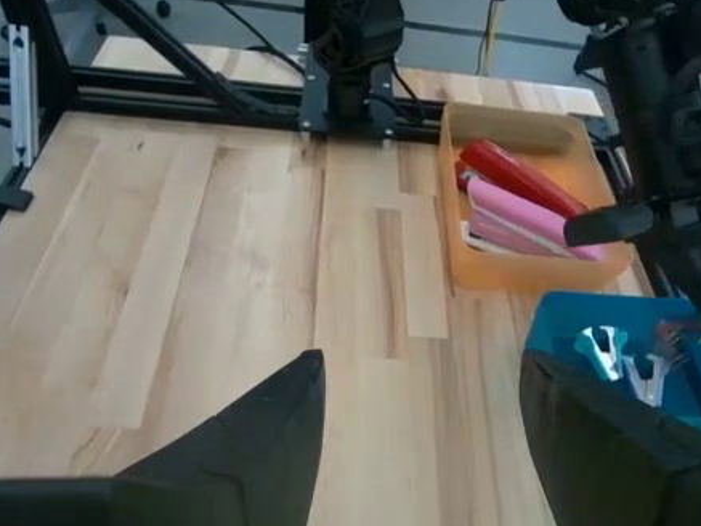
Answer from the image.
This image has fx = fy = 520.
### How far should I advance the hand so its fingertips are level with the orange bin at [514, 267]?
0.411 metres

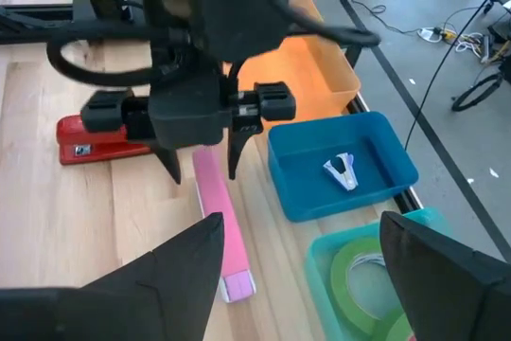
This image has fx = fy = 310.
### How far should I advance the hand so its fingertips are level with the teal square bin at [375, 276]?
0.229 metres

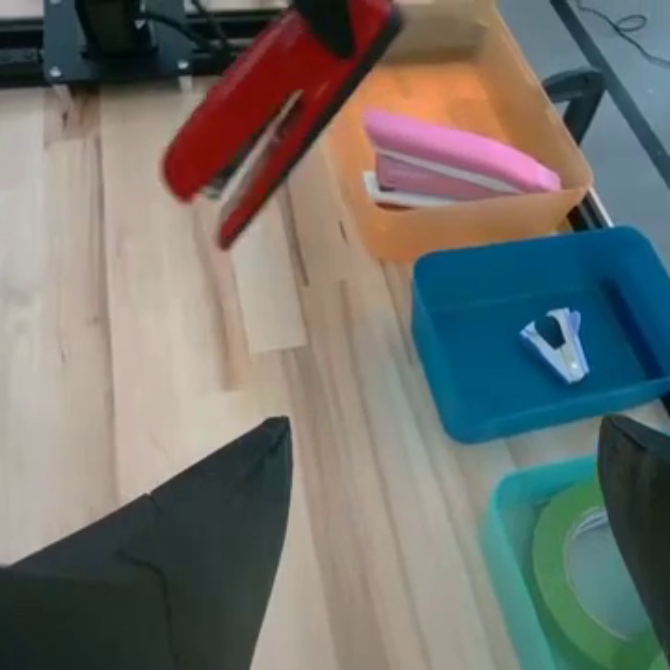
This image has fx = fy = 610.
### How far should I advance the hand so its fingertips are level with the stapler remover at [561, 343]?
0.336 metres

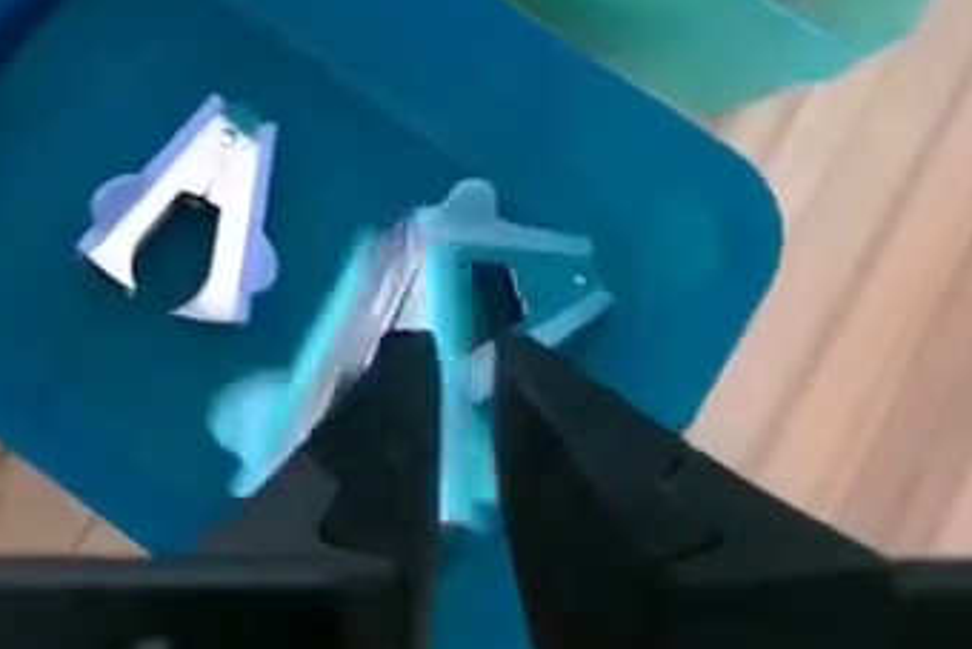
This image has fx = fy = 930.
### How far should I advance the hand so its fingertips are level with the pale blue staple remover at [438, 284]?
0.052 metres

